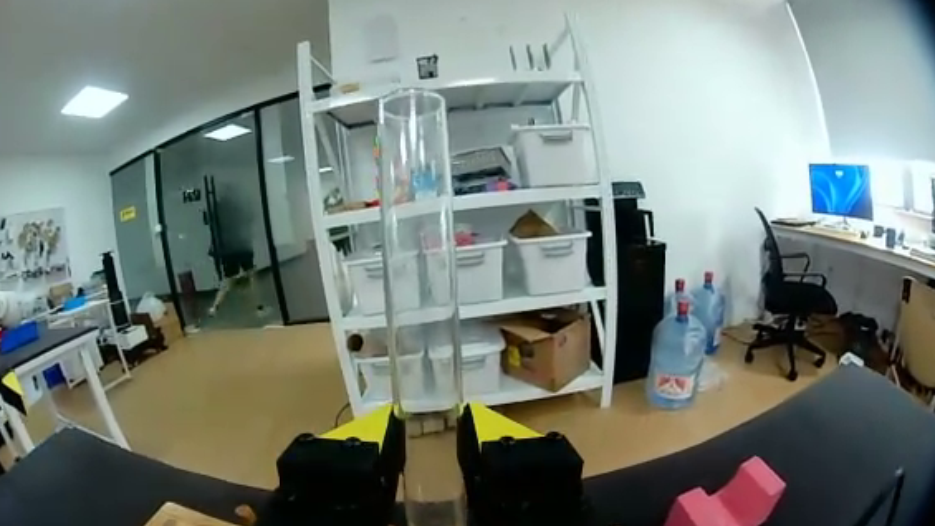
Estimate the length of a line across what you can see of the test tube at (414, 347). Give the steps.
Actual size ≈ 2.1 cm
Edges: (389, 349), (458, 345)
Size in the image = √((458 - 389)² + (349 - 345)²) = 69 px
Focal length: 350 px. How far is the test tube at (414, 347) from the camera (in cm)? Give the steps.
Distance = focal length × actual size / size in the image = 350 × 2.1 / 69 = 10.7 cm
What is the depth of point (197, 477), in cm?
24.4
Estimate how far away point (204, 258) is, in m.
3.192
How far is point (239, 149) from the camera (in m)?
2.952
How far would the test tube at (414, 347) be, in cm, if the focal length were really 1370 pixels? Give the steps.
Distance = focal length × actual size / size in the image = 1370 × 2.1 / 69 = 41.7 cm
